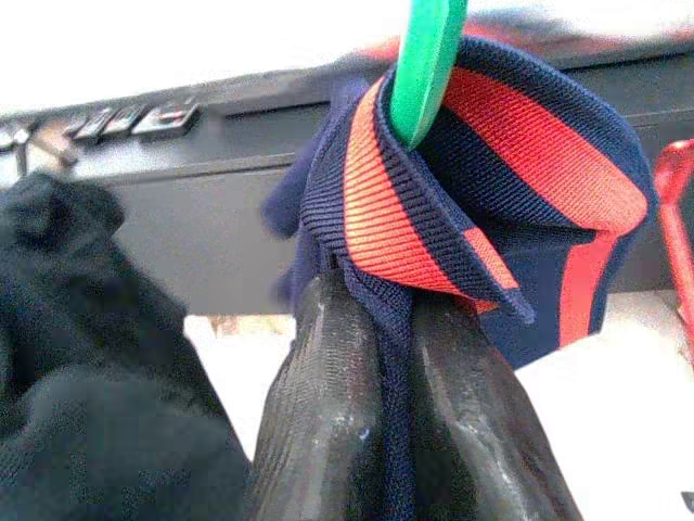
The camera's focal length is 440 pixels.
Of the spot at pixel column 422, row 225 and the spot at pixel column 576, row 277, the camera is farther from the spot at pixel column 576, row 277.
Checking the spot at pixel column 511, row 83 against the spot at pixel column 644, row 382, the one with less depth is the spot at pixel column 511, row 83.
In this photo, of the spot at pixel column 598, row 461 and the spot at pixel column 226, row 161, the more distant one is the spot at pixel column 598, row 461.
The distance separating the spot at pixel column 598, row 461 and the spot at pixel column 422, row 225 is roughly 88.4 cm.
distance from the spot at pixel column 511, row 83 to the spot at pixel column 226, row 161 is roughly 59.3 cm
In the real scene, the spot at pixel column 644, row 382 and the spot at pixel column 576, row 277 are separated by 92.4 cm, point to point.
